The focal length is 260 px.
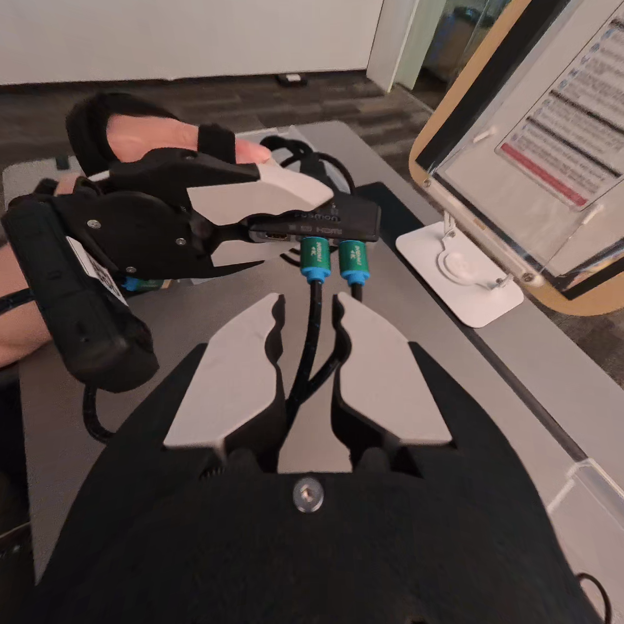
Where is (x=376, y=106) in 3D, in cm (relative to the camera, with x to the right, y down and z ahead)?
(63.0, -200.8, 255.7)

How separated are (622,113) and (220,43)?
115.49 inches

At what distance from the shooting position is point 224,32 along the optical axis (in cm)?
209.7

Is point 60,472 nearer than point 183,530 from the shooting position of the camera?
No

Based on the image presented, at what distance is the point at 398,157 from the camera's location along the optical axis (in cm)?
211.4

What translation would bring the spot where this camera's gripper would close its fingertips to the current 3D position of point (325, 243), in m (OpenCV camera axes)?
(0.010, -0.039, 0.030)

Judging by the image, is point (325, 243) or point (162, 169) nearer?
point (162, 169)

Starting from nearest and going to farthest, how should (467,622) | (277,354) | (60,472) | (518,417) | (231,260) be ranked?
(467,622)
(277,354)
(231,260)
(60,472)
(518,417)

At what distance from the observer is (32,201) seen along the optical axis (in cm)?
14.0

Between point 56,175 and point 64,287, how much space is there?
0.565 meters

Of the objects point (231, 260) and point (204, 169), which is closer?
point (204, 169)

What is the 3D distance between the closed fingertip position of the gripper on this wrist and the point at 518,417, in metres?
0.410

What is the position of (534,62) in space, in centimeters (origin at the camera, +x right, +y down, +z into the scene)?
(25.2, -28.3, 29.8)

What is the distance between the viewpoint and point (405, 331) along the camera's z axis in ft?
1.386

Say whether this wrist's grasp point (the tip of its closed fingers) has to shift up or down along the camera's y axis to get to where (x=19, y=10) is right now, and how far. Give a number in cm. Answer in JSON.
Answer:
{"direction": "up", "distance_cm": 180.5}

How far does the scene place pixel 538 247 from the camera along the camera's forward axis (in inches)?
12.58

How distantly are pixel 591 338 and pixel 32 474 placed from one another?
83.72 inches

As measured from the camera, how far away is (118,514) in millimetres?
51

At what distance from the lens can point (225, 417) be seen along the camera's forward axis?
6.9 cm

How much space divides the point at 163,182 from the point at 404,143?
2678 millimetres

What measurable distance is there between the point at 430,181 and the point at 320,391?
1.133ft

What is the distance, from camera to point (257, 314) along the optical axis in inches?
4.31

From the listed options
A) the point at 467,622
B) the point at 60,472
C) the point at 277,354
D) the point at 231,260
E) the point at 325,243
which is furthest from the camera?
the point at 60,472

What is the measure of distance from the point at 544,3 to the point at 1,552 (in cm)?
82.6

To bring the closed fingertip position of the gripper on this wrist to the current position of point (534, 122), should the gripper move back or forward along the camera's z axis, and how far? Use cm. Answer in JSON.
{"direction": "forward", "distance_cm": 16.1}

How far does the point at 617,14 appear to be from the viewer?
248 millimetres

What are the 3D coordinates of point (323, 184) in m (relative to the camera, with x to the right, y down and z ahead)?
(0.008, -0.085, 0.174)
